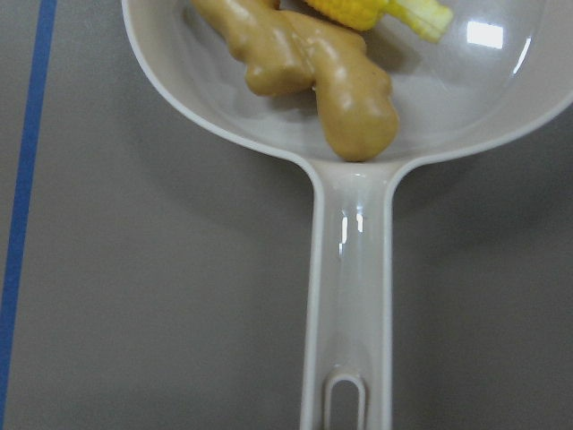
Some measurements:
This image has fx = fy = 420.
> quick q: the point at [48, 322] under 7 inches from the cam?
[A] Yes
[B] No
[B]
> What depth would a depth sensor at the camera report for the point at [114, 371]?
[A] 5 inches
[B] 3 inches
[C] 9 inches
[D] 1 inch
[C]
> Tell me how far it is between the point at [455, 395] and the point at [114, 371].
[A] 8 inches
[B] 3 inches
[A]
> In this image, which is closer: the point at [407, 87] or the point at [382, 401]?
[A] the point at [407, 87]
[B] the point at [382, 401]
[B]
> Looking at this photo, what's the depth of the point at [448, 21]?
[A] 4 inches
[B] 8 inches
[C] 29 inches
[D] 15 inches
[B]
